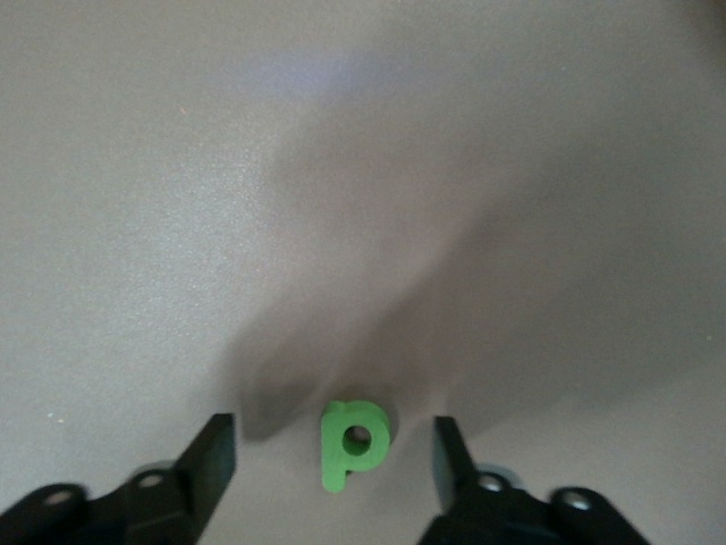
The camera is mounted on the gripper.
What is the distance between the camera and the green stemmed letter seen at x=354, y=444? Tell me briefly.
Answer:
That's 6.3 inches.
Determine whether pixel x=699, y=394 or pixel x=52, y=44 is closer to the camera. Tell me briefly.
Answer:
Pixel x=52, y=44 is nearer.
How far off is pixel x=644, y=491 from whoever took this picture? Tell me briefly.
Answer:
Depth: 6.6 inches.
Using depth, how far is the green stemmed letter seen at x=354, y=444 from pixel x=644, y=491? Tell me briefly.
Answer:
~4.5 inches
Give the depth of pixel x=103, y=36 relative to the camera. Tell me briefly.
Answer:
The camera is 5.4 inches from pixel x=103, y=36.
